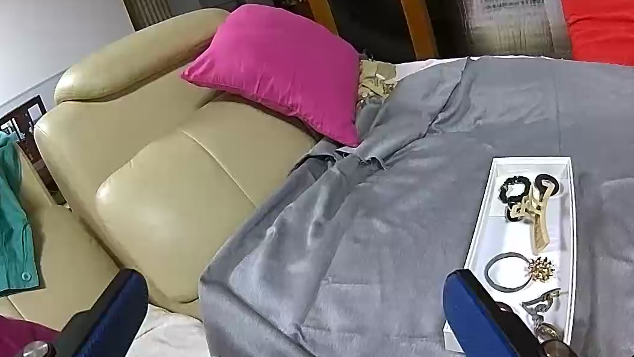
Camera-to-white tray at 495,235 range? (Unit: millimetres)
The camera is 459 millimetres from the white tray at 495,235.
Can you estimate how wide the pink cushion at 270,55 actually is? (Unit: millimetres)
Approximately 365 millimetres.
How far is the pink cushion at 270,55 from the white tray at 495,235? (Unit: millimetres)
I'd say 566 millimetres.
